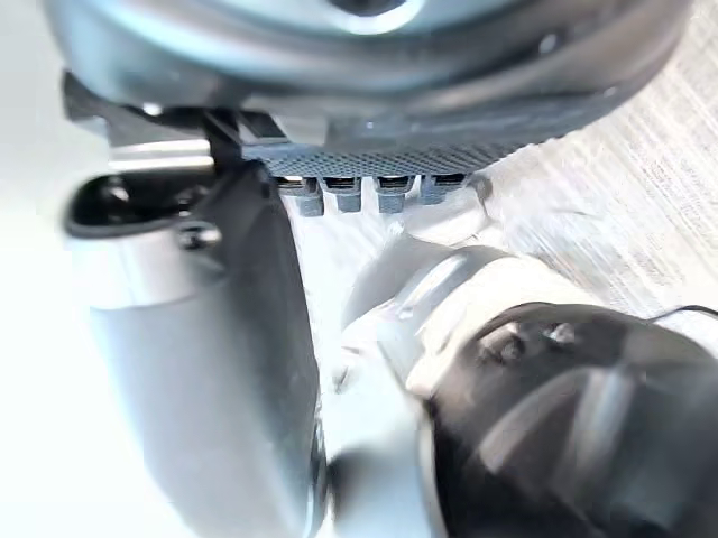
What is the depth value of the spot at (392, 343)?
5.3 inches or so.
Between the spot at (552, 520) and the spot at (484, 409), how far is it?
About 1.0 inches, straight-line.
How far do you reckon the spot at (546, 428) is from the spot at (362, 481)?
That's roughly 1.8 inches.
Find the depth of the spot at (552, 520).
Maybe 2.7 inches.
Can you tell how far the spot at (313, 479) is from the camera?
2.9 inches, roughly.
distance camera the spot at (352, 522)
The spot at (352, 522) sits about 3.3 inches away.
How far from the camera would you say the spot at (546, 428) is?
I'd say 3.1 inches.
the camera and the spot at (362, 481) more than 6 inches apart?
no
